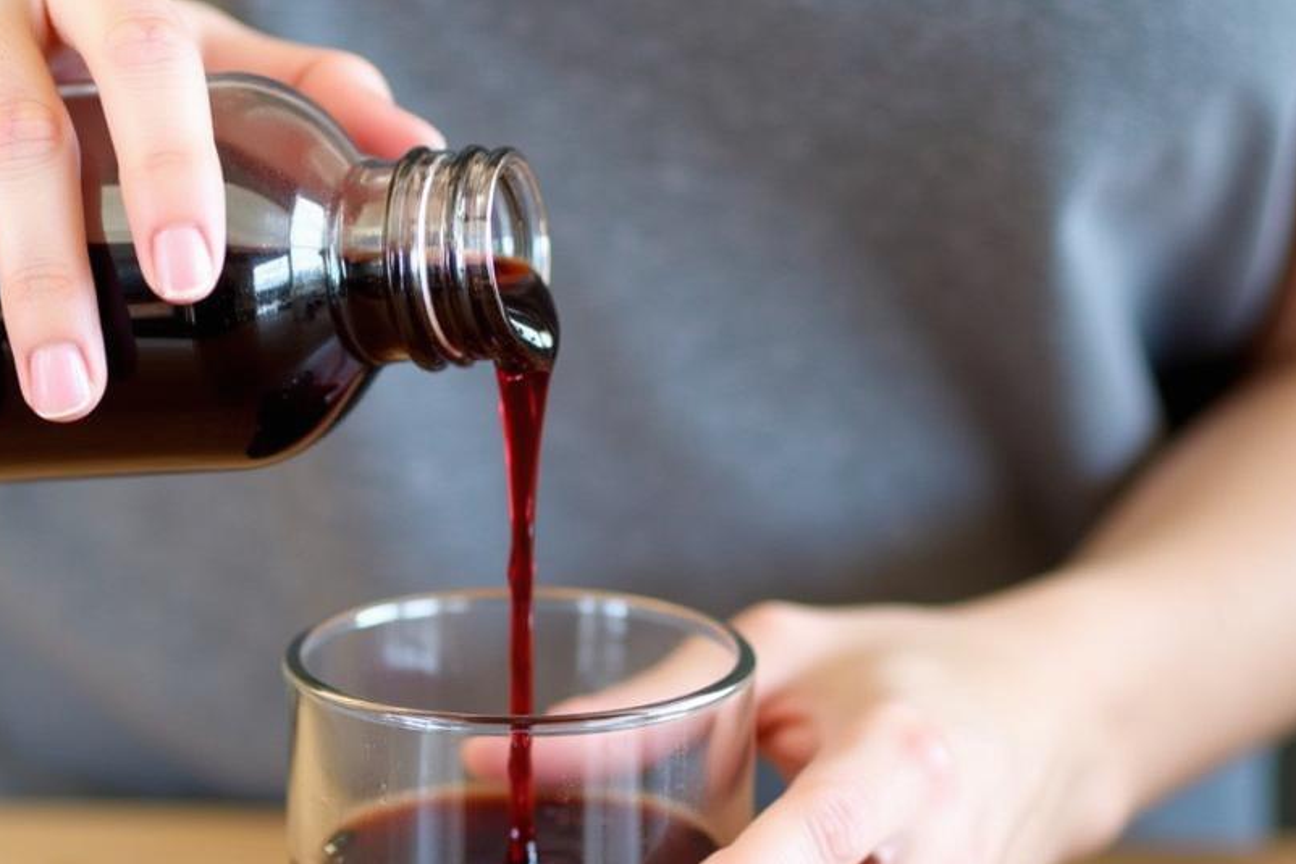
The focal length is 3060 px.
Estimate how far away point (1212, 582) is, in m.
0.630
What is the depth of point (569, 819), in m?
0.477
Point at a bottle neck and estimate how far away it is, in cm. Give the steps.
Position in the image: (445, 262)
Endpoints: (354, 170), (548, 364)
Span in pixels = √((548 - 354)² + (364 - 170)²) = 274 px
True span ≈ 4.3 cm
Depth = focal length × true span / span in pixels = 3060 × 4.3 / 274 = 48.0 cm
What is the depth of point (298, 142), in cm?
48.6
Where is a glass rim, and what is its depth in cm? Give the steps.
Position in the image: (516, 721)
Endpoints: (285, 661), (755, 667)
Span in pixels = √((755 - 285)² + (667 - 661)²) = 470 px
True span ≈ 7.5 cm
Depth = focal length × true span / span in pixels = 3060 × 7.5 / 470 = 48.8 cm
